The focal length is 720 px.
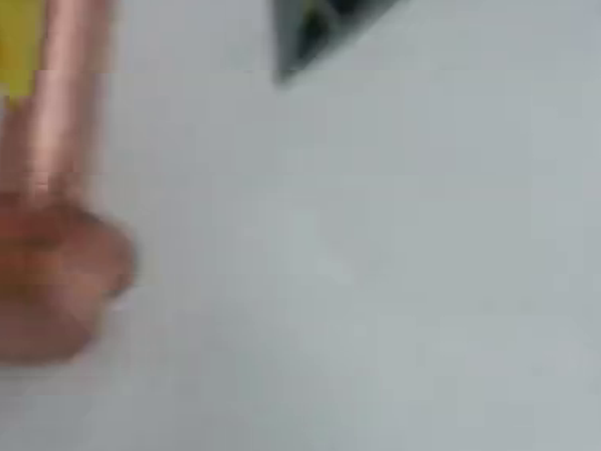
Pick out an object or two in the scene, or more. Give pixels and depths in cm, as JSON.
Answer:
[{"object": "copper bolt", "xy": [59, 80], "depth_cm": 13.7}]

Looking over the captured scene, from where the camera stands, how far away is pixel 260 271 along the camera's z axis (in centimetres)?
16.7

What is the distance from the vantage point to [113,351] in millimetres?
169

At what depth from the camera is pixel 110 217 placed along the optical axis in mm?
159

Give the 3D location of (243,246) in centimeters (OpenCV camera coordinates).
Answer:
(-1.3, 0.5, 16.5)

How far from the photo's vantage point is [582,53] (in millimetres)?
160

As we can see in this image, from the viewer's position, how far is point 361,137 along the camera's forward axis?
0.161 metres

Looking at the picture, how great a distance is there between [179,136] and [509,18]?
0.074 meters

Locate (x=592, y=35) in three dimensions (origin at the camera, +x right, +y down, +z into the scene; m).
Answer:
(0.061, -0.040, 0.159)

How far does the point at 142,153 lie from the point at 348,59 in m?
0.049

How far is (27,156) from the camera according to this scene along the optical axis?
135mm

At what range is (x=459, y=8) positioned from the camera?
0.155 meters

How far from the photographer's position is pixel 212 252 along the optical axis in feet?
0.540
